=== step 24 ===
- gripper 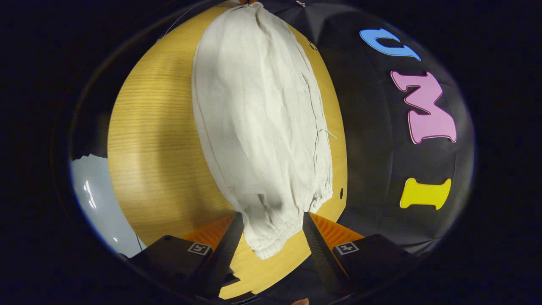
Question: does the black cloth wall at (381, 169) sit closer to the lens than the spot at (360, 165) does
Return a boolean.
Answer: true

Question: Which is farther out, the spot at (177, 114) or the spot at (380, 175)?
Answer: The spot at (380, 175).

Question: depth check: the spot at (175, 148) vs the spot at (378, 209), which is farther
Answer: The spot at (378, 209), by depth.

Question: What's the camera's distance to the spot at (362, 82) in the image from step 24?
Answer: Estimated at 52 centimeters.

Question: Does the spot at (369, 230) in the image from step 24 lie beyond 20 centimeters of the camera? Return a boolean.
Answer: true

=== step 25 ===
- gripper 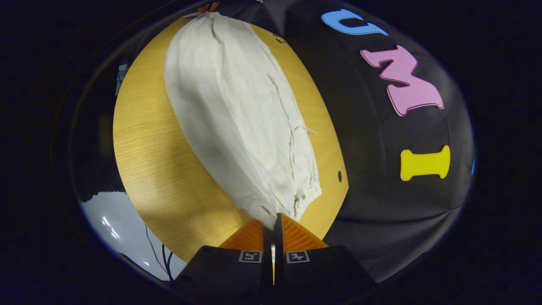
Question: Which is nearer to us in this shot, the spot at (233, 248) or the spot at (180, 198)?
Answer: Closer: the spot at (233, 248)

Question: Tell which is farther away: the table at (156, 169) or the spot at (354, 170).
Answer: It's the spot at (354, 170).

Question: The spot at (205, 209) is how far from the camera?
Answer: I'd estimate 14 centimeters.

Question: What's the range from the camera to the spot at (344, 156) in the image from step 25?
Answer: Estimated at 66 centimeters.

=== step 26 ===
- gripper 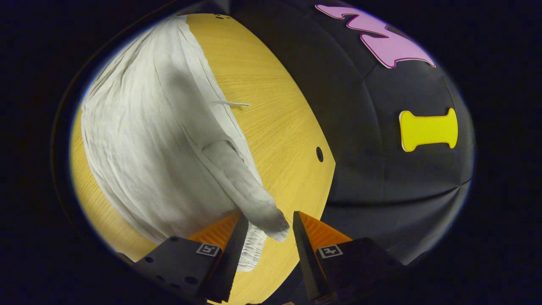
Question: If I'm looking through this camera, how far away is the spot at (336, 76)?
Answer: The spot at (336, 76) sits about 34 centimeters away.

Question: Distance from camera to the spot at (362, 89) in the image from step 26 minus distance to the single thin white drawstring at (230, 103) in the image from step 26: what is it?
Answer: That's about 11 centimeters.

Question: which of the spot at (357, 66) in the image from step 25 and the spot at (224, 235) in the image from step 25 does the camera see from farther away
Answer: The spot at (357, 66) in the image from step 25.

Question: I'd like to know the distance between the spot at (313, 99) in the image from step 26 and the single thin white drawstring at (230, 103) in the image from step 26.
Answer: That's roughly 37 centimeters.

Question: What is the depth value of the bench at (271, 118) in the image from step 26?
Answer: About 28 centimeters from the camera.

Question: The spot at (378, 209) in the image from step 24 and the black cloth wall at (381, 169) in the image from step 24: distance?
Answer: About 26 centimeters apart.

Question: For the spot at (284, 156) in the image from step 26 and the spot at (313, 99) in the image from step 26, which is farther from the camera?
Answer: The spot at (313, 99) in the image from step 26 is further.

